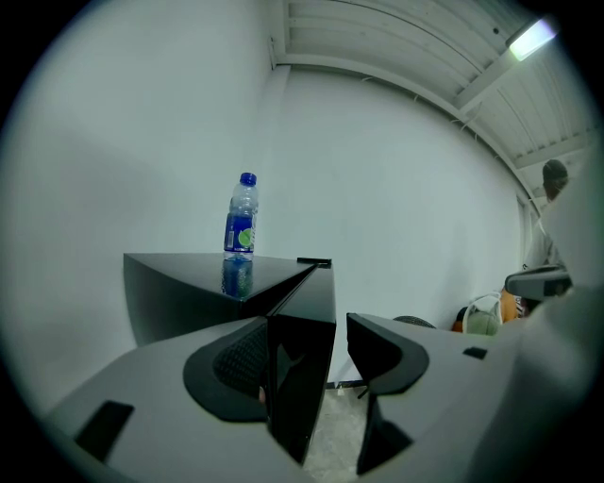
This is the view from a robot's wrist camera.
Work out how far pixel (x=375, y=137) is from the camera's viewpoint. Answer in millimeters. 821 millimeters
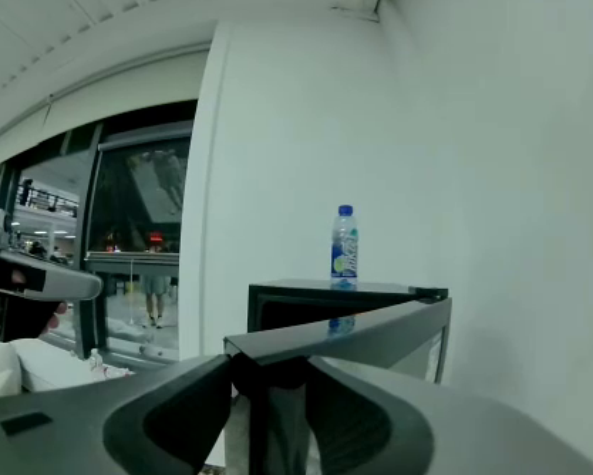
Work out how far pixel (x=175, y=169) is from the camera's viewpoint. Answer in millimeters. 1145 millimeters
